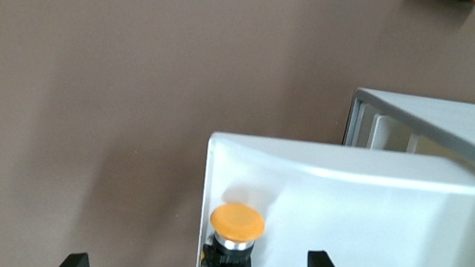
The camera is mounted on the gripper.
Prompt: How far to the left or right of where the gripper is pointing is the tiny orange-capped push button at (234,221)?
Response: Around 0.8 in right.

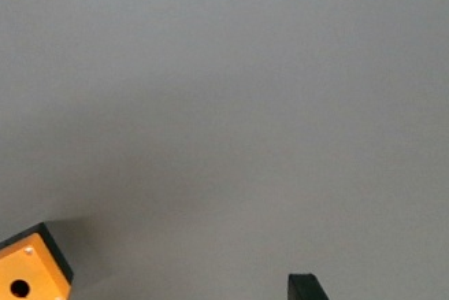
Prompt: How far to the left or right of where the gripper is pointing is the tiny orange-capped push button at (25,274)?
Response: Around 5.4 in left.

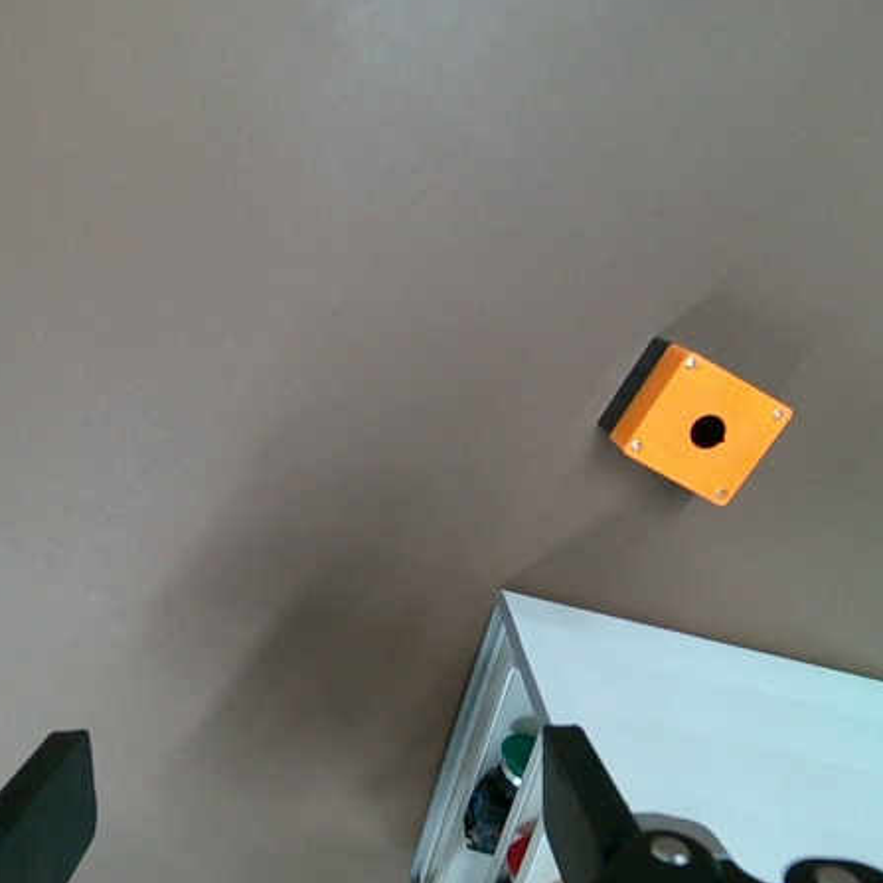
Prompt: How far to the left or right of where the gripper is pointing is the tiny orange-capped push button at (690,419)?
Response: Around 8.2 in right.

